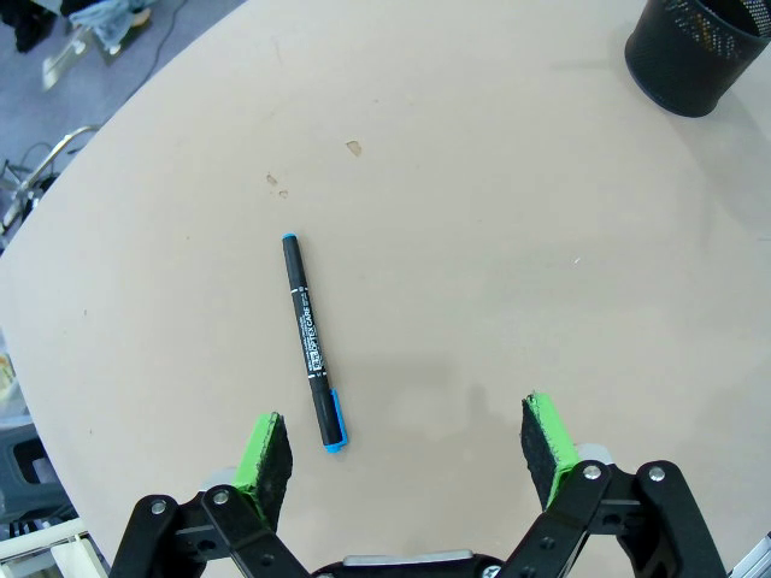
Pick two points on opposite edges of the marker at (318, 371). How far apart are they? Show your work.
Physical size ≈ 13.2 cm
Opposite edges: (286, 234), (337, 450)
Size in pixels = √((337 - 286)² + (450 - 234)²) = 222 px
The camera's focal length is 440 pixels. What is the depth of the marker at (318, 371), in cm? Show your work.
Distance = focal length × physical size / size in pixels = 440 × 13.2 / 222 = 26.2 cm
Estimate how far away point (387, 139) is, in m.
0.263
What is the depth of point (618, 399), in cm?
22.4
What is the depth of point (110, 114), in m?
1.423
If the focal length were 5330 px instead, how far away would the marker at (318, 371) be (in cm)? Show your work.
Distance = focal length × physical size / size in pixels = 5330 × 13.2 / 222 = 316.9 cm
